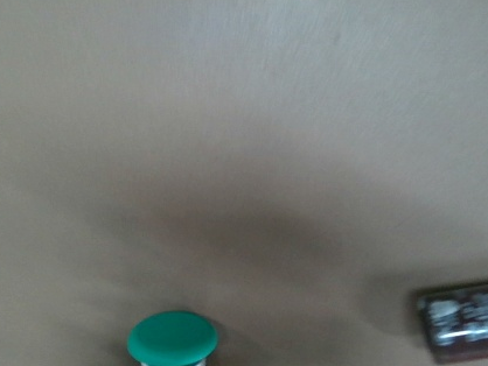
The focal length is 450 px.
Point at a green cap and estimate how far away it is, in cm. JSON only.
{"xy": [172, 340], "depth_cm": 19.4}
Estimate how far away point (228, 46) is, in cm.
18.0
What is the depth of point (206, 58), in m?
0.182
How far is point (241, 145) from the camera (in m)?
0.190
